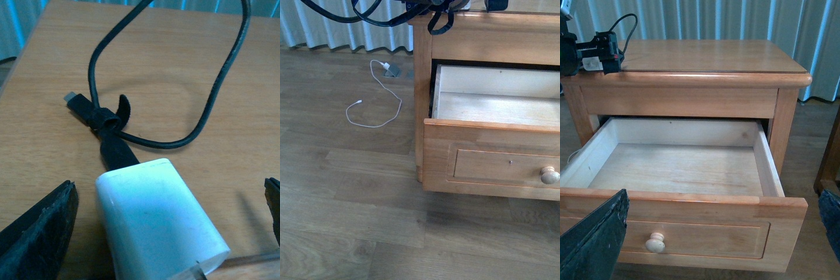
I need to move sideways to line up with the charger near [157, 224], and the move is 5mm to the left.
